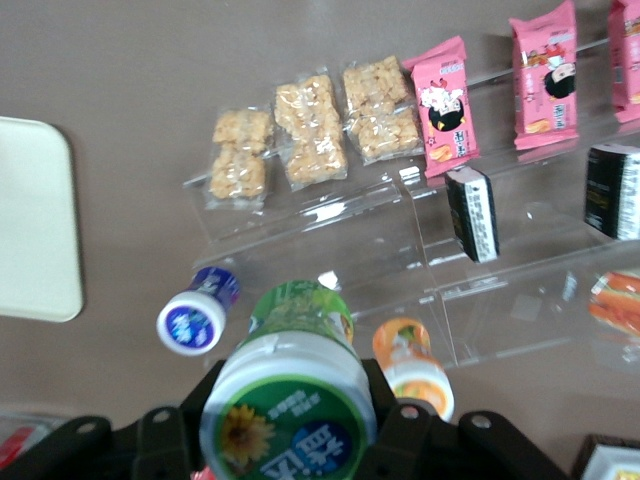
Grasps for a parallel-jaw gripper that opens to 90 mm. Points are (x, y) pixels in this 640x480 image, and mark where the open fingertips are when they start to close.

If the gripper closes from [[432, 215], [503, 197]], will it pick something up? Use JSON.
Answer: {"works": true}

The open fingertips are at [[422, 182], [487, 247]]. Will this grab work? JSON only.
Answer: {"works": false, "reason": "slips"}

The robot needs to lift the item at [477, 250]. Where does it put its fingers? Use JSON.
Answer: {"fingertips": [[441, 218], [496, 206]]}

